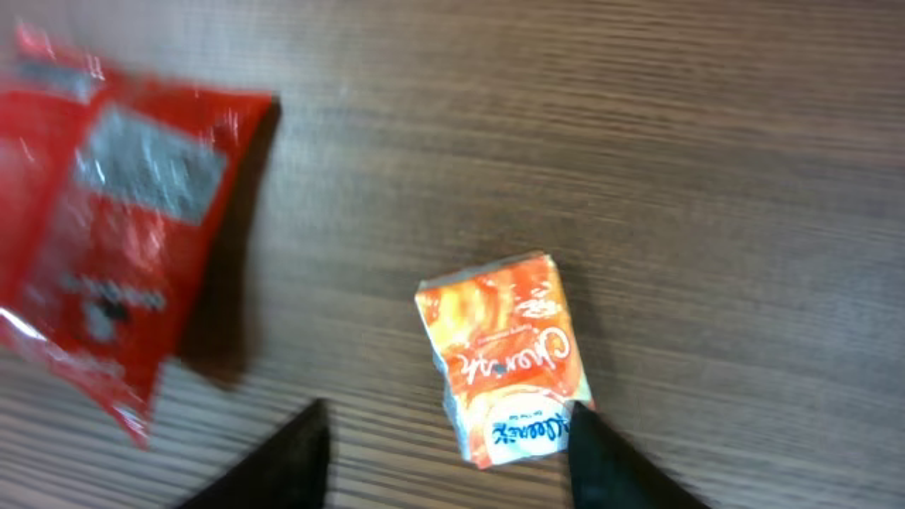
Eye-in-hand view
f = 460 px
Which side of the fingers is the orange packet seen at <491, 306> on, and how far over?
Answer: 1.4 centimeters to the right
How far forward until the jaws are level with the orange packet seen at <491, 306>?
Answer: Approx. 6.2 centimeters
